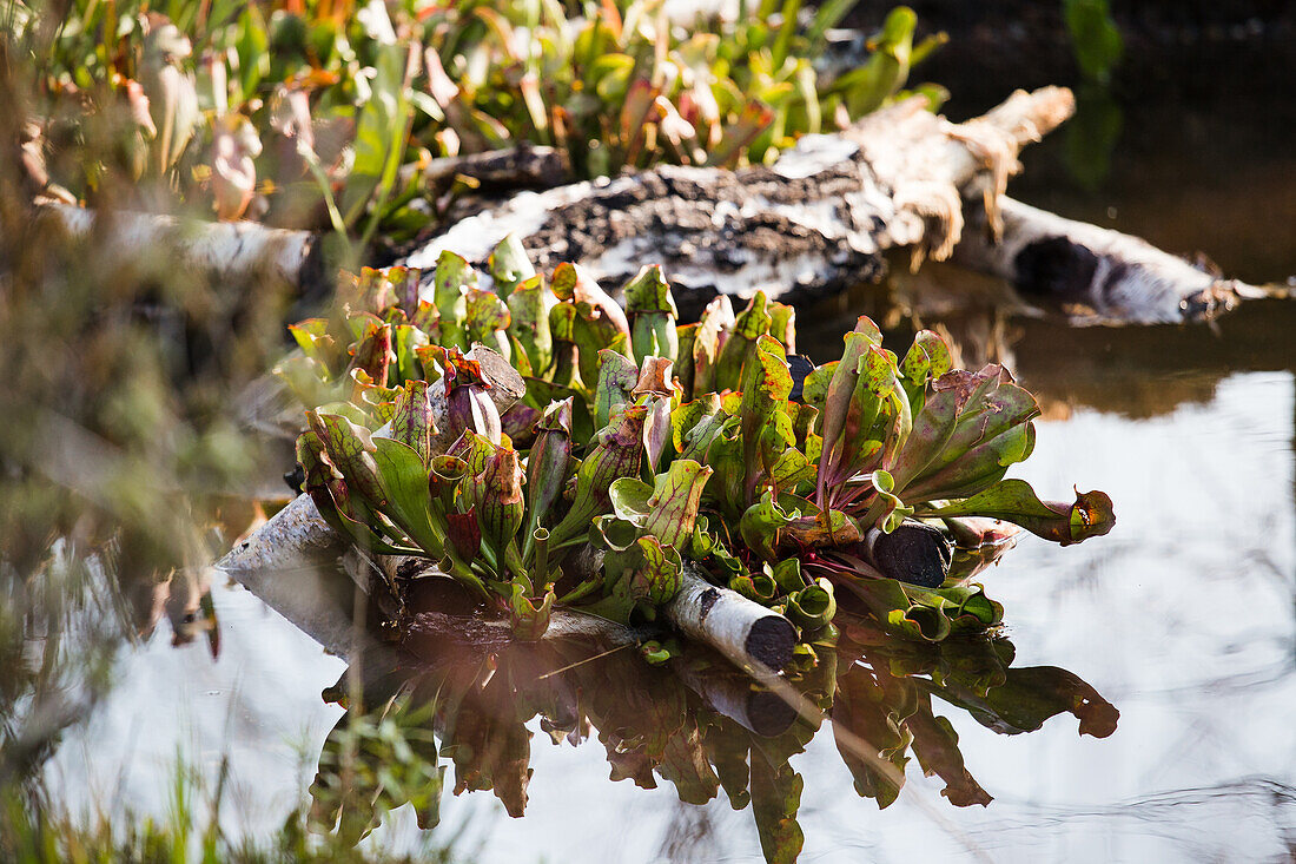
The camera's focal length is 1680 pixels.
In camera coordinates, the pitcher plant cluster located at (653, 446) has a depth of 1048 millimetres.
In camera coordinates, the green pitcher leaf located at (1038, 512) has a depth of 1062 millimetres.
In camera coordinates, the spot at pixel (1118, 742) has a depth of 931 millimetres.
